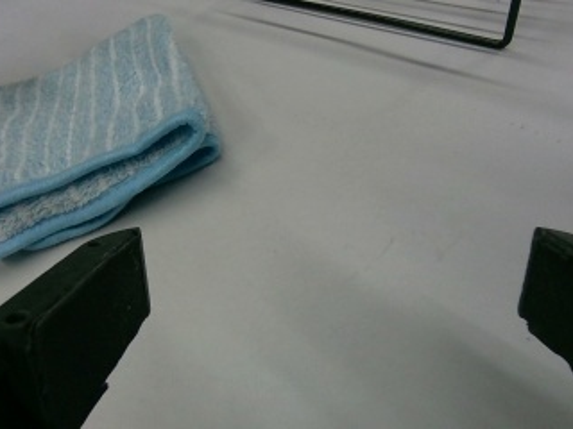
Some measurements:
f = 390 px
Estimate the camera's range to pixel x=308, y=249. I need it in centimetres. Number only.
15.8
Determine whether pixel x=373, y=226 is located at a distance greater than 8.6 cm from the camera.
Yes
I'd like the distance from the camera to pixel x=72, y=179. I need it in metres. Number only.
0.187
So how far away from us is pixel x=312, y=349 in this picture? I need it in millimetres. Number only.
134
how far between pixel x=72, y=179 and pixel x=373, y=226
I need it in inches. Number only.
5.6
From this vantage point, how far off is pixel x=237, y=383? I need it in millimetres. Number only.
133
